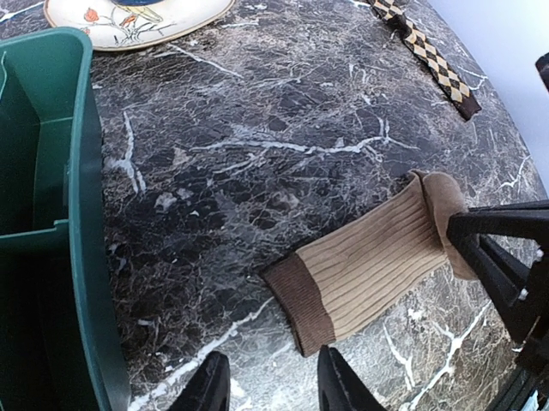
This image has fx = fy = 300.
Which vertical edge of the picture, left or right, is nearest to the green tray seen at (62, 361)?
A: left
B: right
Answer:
A: left
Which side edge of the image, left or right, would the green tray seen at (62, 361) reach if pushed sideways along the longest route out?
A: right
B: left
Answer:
A: right
